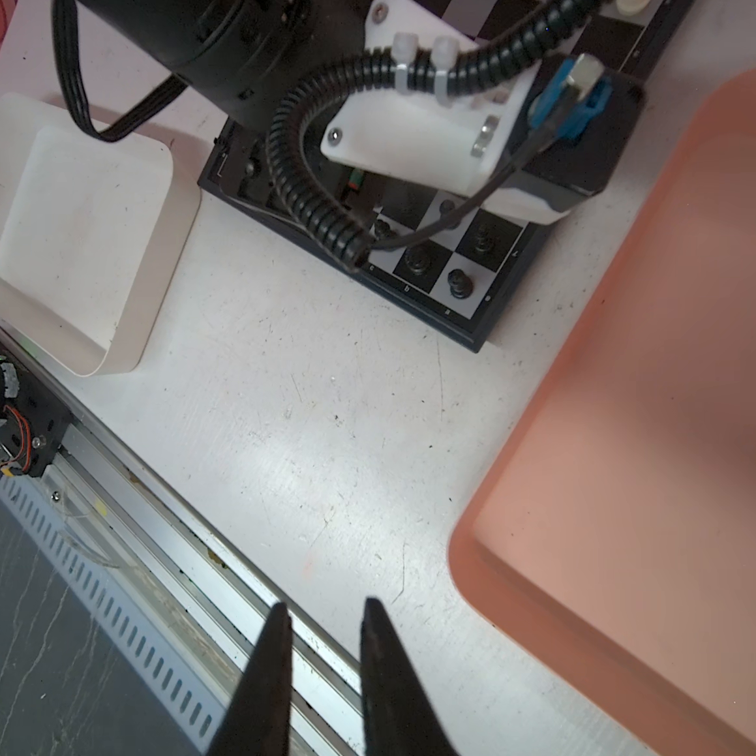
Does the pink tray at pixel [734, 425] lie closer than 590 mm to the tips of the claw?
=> yes
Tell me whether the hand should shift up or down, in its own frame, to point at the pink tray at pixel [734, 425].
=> down
